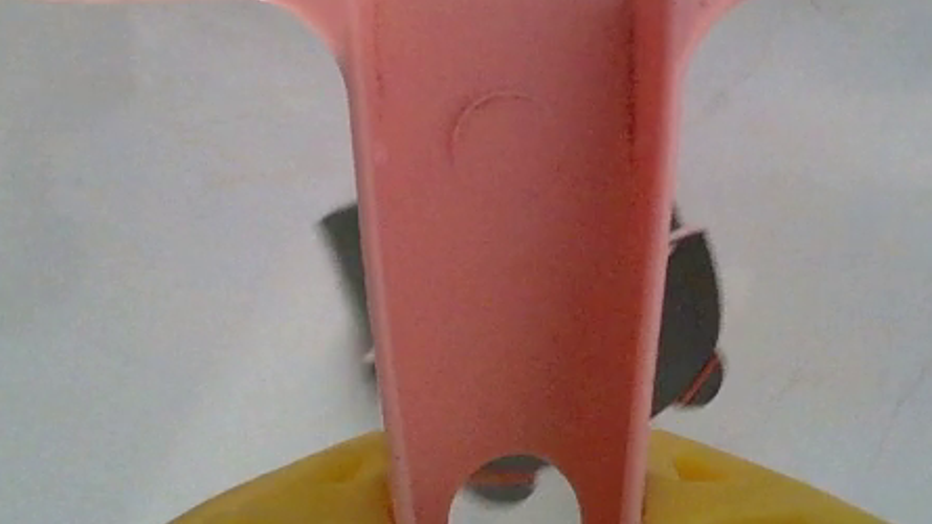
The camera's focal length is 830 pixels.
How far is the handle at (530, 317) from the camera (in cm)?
7.0
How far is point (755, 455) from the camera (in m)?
0.44
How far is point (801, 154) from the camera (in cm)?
45.9
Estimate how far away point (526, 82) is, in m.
0.07
